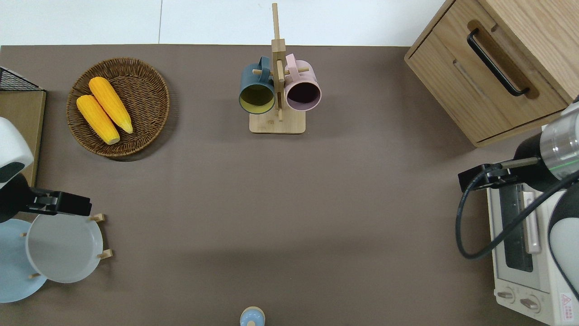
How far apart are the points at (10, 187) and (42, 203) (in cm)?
4.7
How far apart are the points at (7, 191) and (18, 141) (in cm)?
7.3
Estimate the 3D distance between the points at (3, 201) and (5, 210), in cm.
1.4
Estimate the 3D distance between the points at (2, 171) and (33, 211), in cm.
11.8
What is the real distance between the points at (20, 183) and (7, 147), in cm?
7.7
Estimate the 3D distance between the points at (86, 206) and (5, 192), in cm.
10.5
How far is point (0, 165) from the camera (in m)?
0.33
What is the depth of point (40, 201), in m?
0.42
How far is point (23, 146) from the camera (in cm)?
35.0
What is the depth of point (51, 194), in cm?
44.9
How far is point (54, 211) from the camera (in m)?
0.42
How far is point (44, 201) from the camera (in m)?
0.42
